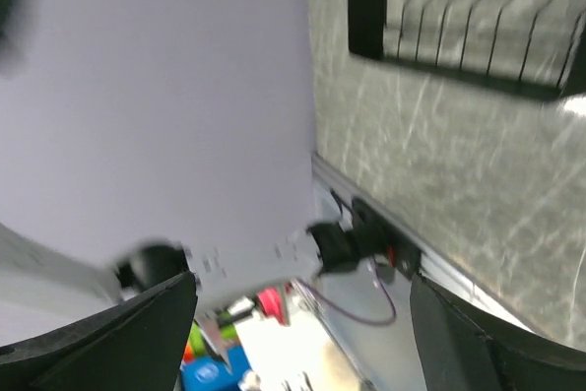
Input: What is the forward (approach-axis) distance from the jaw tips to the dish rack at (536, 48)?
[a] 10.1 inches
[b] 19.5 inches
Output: [a] 10.1 inches
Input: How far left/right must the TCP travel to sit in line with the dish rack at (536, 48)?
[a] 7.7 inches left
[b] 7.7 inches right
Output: [b] 7.7 inches right
